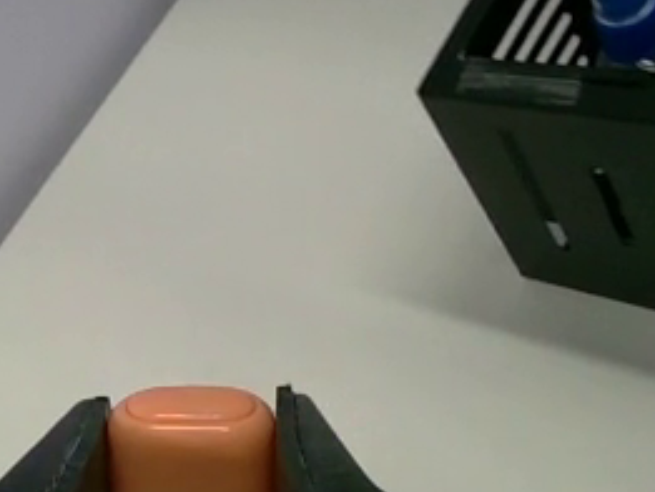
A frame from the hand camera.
depth to the spot at 490,166: 0.384 meters
the spot at 520,448 vs the spot at 81,438 nearer camera: the spot at 81,438
range to the spot at 638,21: 0.335 meters
camera depth of the spot at 452,189: 0.504 meters
camera depth of the spot at 575,197: 0.370 meters
the spot at 199,194 range from camera: 0.592 meters
